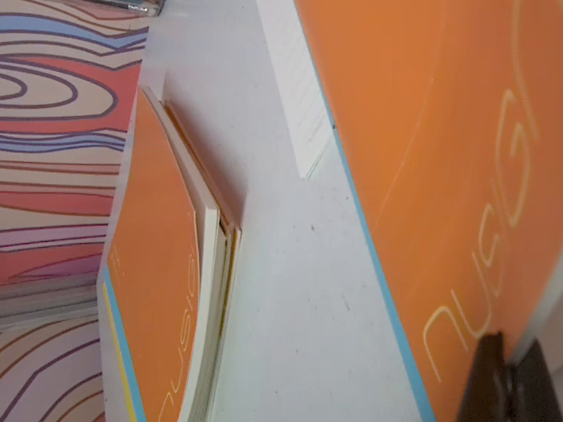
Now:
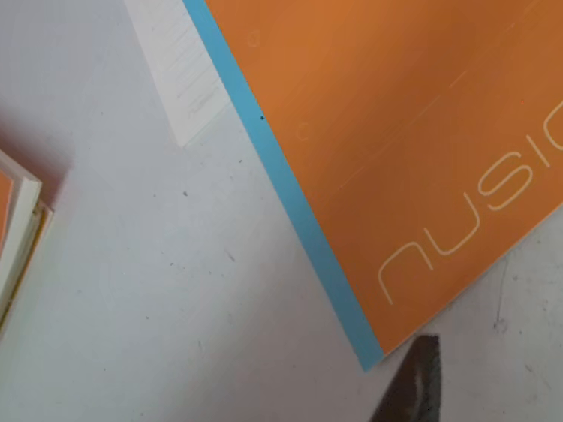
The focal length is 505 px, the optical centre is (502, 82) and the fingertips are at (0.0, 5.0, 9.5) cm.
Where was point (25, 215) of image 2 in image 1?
[212, 238]
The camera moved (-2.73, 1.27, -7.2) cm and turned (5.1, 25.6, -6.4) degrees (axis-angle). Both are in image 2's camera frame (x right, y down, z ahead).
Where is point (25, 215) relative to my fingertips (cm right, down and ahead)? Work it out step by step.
Match in image 1: (212, 238)
Lens distortion: small
Without the rotation = (212, 238) rotated by (-5.1, -25.6, 6.4) degrees = (-294, 322)
Disparity in x = -294 - 25 = -319 px
Pixels from centre = -294 - 502 = -796 px
Depth = (focal length * move right - pixels from centre * move ahead) / disparity = (505 * (-2.73) - (-796) * (-7.2)) / (-319) = (-1378.65 - 5731.2) / (-319) = -7109.85 / (-319) = 22.3 cm
Right of the camera: about -21.2 cm
Down from the camera: about 5.6 cm
Offset = (right, down, depth) - fingertips = (-21.2, 5.6, 22.3) - (0.0, 5.0, 9.5) = (-21.2, 0.6, 12.8) cm
Between the fingers? no
